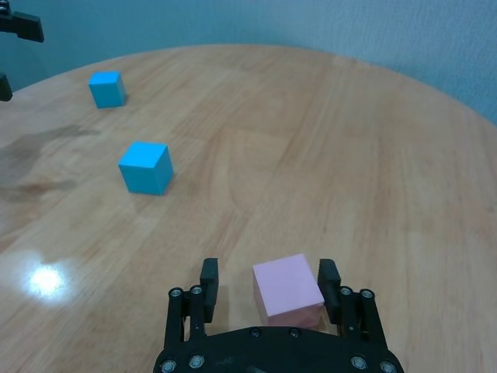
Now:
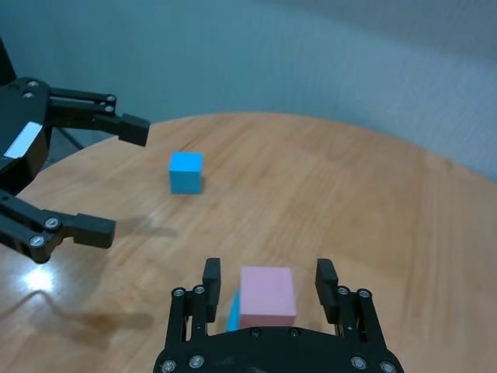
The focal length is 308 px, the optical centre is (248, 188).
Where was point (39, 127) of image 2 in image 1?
out of view
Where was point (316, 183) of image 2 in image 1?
[227, 87]
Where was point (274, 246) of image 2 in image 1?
[181, 130]
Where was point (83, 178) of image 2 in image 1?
[21, 107]
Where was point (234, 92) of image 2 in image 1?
[173, 43]
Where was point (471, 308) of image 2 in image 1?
[340, 148]
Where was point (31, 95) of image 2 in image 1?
out of view
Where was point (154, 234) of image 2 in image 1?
[81, 134]
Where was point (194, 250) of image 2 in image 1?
[113, 140]
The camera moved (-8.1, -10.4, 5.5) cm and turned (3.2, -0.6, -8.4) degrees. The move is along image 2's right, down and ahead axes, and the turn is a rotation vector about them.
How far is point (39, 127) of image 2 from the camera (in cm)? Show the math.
In image 1: out of view, so can't triangulate
Depth ≈ 16.2 cm
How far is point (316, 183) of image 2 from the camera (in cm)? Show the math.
In image 1: (227, 87)
Lens distortion: small
Corrected for the turn = (227, 87) rotated by (-3.2, 0.6, 8.4) degrees = (244, 104)
Shift in y = 104 - 183 = -79 px
Pixels from centre = 104 - 188 = -84 px
Depth = (focal length × move down - pixels from centre × move ahead) / shift = (308 × (-10.4) - (-84) × 5.5) / (-79) = (-3203.2 - (-462)) / (-79) = -2741.2 / (-79) = 34.7 cm
